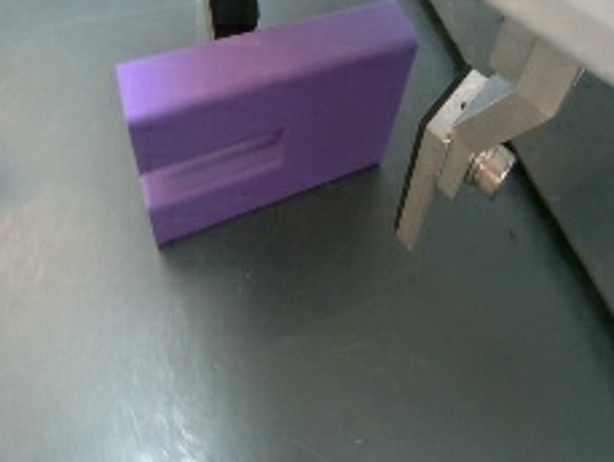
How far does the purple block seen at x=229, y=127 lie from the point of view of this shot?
13.6 cm from the camera.
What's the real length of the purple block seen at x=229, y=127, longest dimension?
About 9.7 cm, I think.
